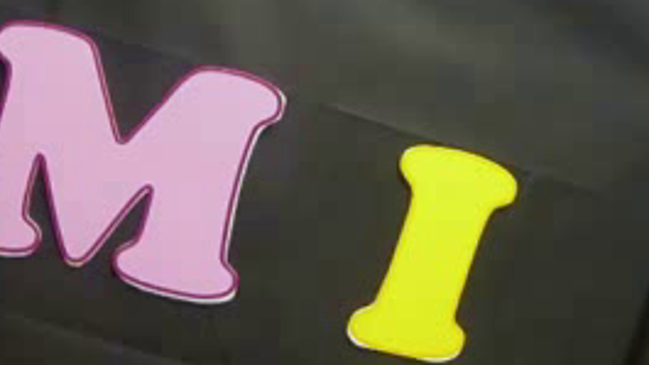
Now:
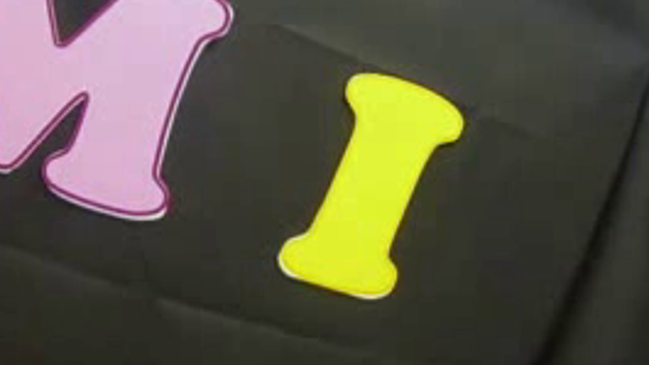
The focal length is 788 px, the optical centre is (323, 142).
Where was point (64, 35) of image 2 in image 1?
[124, 131]
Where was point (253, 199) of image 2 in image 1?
[319, 276]
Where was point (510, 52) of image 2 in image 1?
[557, 111]
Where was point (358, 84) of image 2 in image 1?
[412, 157]
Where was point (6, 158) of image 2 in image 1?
[77, 251]
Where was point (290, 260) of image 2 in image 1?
[359, 331]
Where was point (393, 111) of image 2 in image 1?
[447, 180]
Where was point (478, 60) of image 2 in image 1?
[526, 121]
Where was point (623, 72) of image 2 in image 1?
out of view
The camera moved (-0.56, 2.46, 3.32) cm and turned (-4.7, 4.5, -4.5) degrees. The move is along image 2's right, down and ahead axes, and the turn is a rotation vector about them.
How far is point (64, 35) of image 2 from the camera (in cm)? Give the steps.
Match in image 1: (124, 131)
Lens distortion: too large to triangulate
Depth ≈ 89.8 cm
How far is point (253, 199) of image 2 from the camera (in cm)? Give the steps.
Match in image 1: (319, 276)
Lens distortion: too large to triangulate
Depth ≈ 96.7 cm
